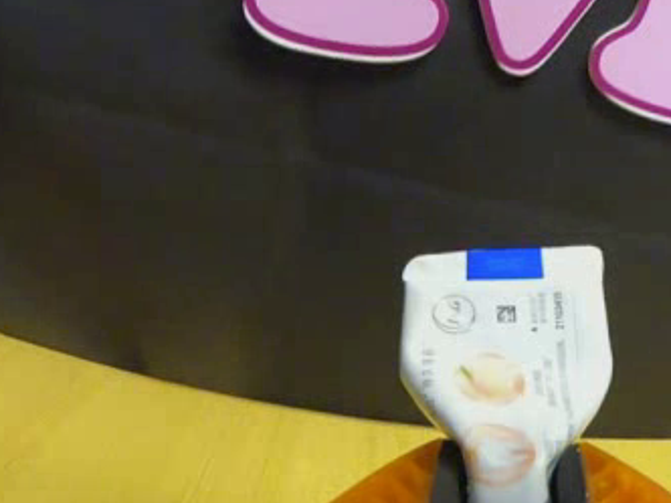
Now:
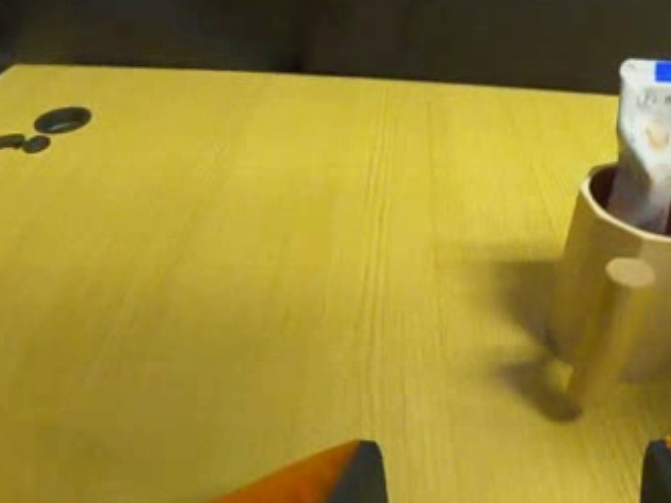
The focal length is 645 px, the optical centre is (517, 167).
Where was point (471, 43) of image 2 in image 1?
[321, 373]
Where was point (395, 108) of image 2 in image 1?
[218, 444]
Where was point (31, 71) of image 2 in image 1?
out of view
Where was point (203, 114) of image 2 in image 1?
[4, 411]
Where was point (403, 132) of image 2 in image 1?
[213, 484]
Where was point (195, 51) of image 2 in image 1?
[18, 327]
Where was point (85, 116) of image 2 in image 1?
out of view
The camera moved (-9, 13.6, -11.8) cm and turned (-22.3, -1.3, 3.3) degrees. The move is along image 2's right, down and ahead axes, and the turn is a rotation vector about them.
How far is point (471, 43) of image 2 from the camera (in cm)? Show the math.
Match in image 1: (321, 373)
Lens distortion: too large to triangulate
Depth: about 61.5 cm
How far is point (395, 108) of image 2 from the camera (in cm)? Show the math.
Match in image 1: (218, 444)
Lens distortion: too large to triangulate
Depth: about 58.8 cm
